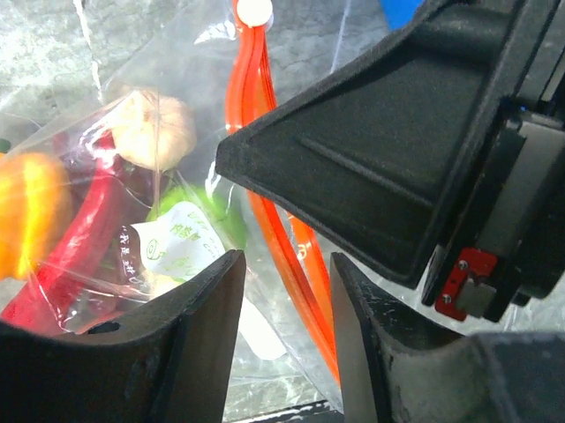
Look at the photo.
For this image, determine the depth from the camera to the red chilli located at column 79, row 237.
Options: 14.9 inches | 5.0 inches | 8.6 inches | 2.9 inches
8.6 inches
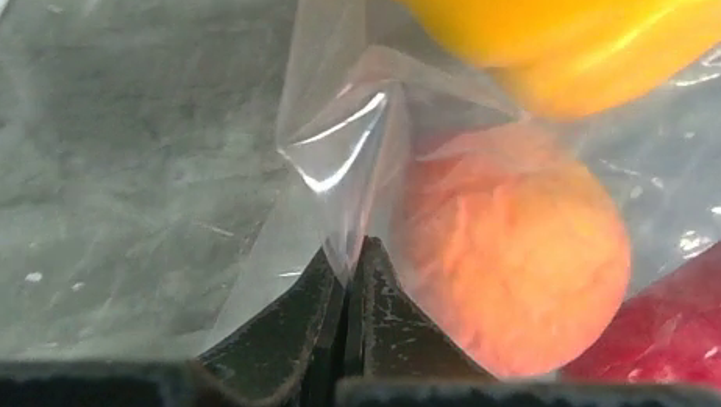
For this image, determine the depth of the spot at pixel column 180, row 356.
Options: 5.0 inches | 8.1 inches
8.1 inches
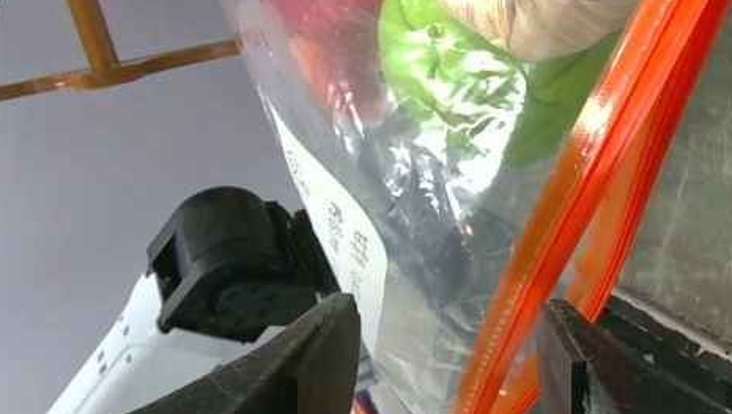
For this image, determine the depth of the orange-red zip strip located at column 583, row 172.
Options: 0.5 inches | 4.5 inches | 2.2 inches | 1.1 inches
4.5 inches
